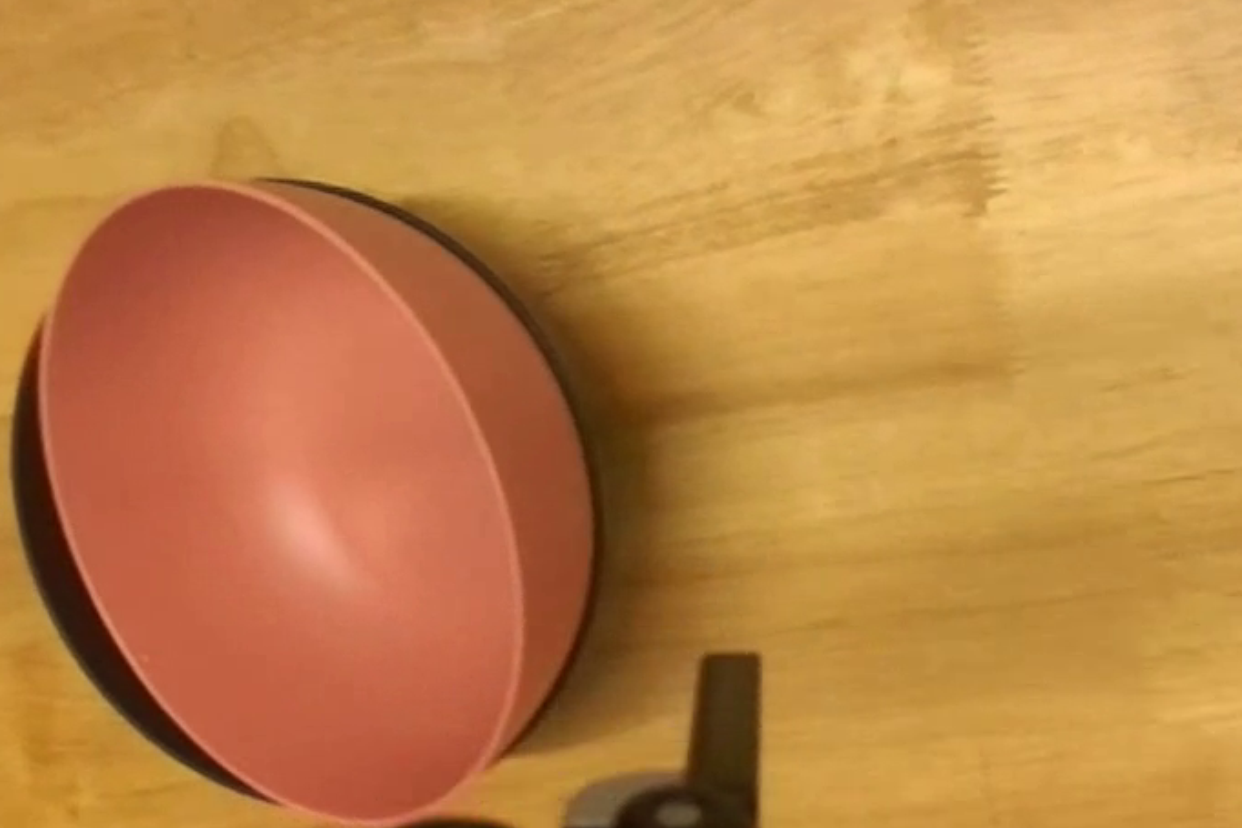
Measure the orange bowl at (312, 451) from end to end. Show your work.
True size ≈ 16.7 cm
Edge pixels: (202, 185), (447, 798)
Apparent size = √((447 - 202)² + (798 - 185)²) = 660 px
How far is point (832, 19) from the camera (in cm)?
36.1
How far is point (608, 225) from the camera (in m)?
0.39
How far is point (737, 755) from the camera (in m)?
0.14
